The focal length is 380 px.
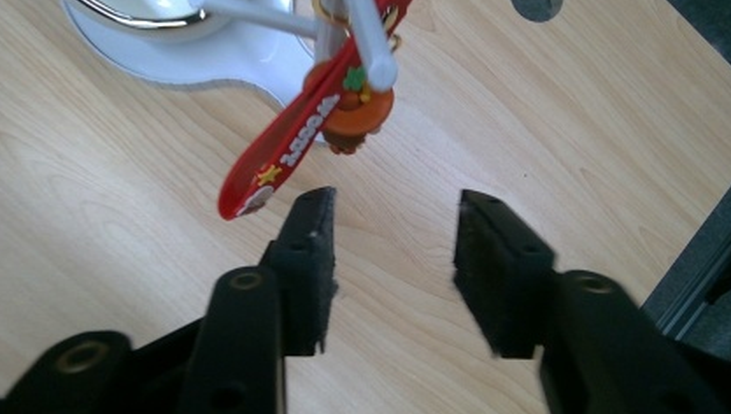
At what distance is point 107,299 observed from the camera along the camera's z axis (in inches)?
10.87

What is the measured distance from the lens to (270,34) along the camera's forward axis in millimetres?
284

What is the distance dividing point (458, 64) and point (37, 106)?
32.1 cm

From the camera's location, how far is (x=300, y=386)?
29.1 centimetres

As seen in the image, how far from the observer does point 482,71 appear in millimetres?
316

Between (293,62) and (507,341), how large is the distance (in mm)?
263

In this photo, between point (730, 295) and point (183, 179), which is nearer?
point (183, 179)

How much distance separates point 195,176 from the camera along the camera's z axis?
0.286m

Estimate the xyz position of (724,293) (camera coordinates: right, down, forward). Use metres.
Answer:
(1.064, 0.257, 1.127)

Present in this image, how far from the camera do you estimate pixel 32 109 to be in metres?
0.273

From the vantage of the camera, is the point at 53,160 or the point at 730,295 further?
the point at 730,295

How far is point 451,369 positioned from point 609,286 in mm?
268

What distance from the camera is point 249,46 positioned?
282mm

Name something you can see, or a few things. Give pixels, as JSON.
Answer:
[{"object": "white peg", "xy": [372, 49]}, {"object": "orange charm", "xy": [349, 114]}, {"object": "strap", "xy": [283, 155]}]

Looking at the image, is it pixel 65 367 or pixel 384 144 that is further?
pixel 384 144

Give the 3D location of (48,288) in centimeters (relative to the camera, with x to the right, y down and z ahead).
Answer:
(-23.0, 5.9, 27.1)

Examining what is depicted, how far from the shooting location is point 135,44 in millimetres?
271

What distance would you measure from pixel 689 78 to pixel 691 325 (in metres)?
1.154
